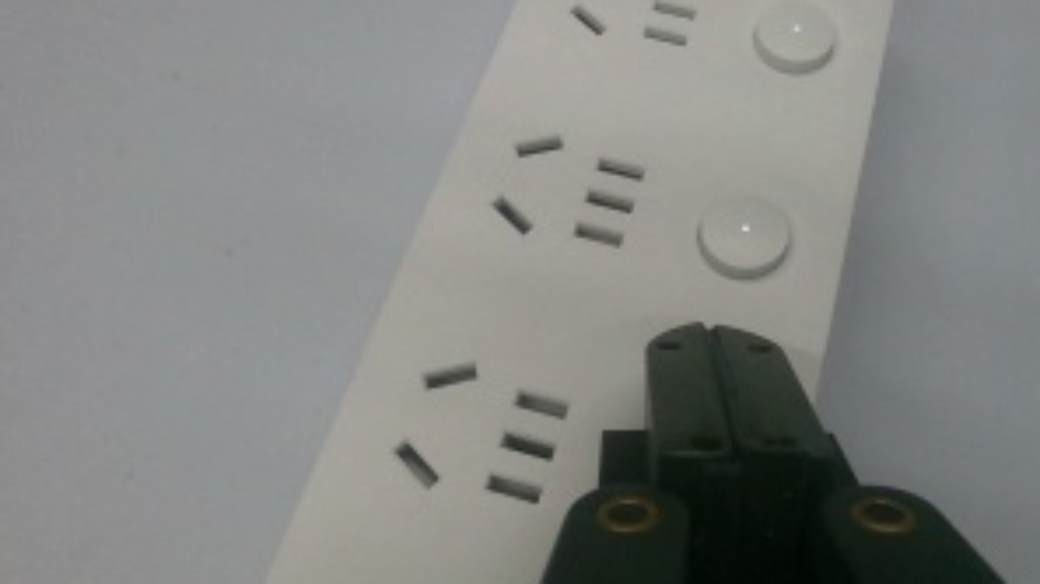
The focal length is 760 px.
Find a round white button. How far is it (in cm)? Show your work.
Position in the image: (796, 26)
Endpoints: (754, 36), (835, 36)
Span in the image = 835 - 754 = 81 px
Real span ≈ 1.4 cm
Depth = focal length × real span / span in the image = 760 × 1.4 / 81 = 13.1 cm
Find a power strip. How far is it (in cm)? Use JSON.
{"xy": [642, 204], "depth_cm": 12.3}
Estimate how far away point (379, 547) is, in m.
0.10
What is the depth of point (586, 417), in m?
0.11
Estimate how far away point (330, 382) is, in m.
0.14
